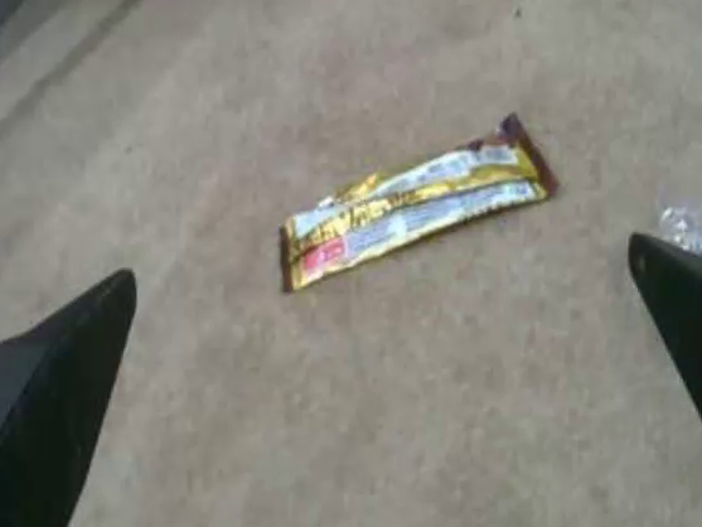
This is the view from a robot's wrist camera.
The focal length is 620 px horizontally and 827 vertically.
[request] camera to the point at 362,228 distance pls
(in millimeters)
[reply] 463
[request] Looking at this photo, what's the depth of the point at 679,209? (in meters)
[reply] 0.413
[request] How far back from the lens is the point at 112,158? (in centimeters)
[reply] 61.1
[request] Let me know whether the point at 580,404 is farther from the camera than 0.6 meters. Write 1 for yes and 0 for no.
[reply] 0
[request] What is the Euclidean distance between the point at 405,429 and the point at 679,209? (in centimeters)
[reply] 21.5
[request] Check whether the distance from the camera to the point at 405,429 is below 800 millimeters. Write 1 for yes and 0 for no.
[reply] 1
